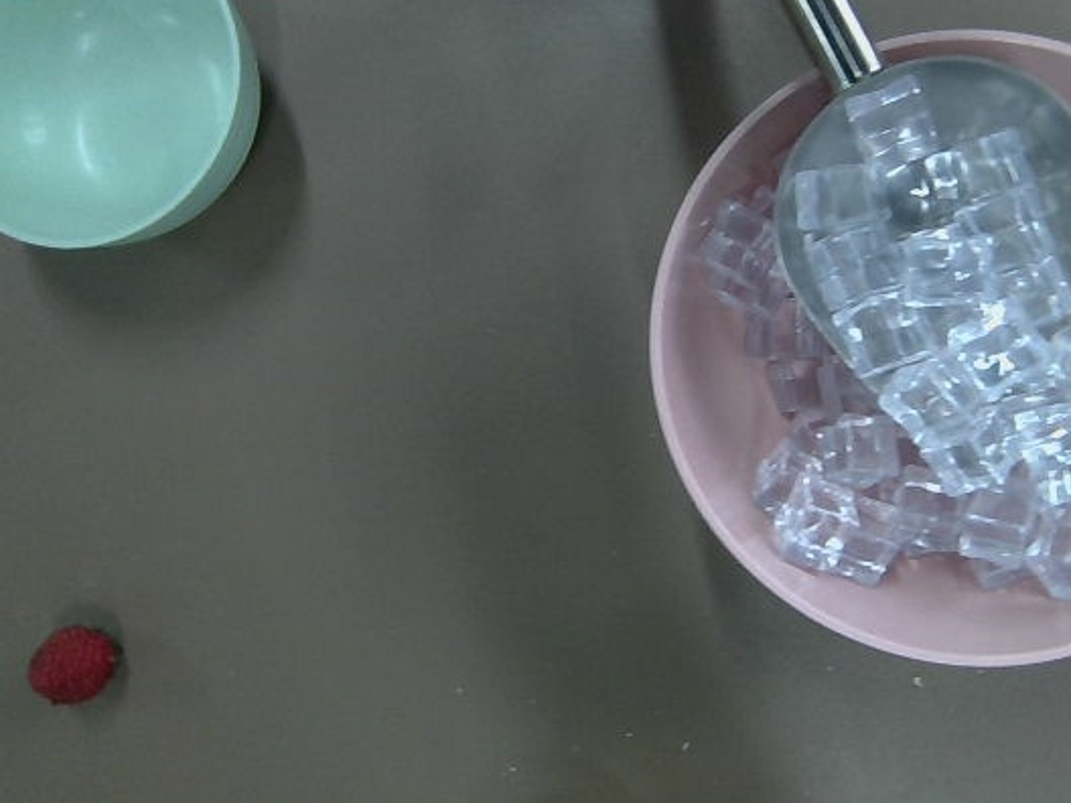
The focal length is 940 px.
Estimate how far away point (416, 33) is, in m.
0.414
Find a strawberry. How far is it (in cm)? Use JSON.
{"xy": [76, 666], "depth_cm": 38.5}
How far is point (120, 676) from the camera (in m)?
0.408
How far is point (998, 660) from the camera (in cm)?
28.7
